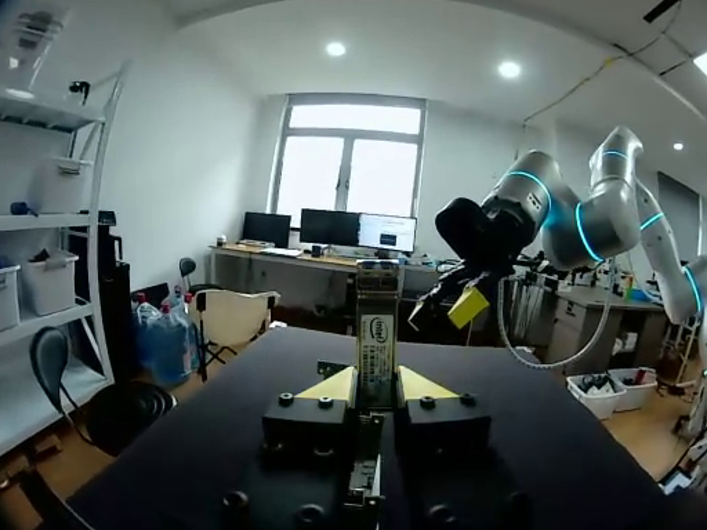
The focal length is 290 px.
What is the distance between the camera and the spot at column 546, row 140? Roughly is fine.
2.6 meters
Camera-to-spot at column 474, row 163 range? Roughly is fine.
2.9 meters
Looking at this photo, what's the depth of the spot at column 518, row 69? Roughly is fine.
1.8 meters
Tell me the distance from the viewpoint to the spot at column 126, row 260. Roughly is fine.
1.7 meters
distance from camera to the spot at column 483, row 280? Roughly is fine.
0.3 meters
What's the camera's distance to the spot at column 250, row 435? Roughly is fine.
0.3 meters
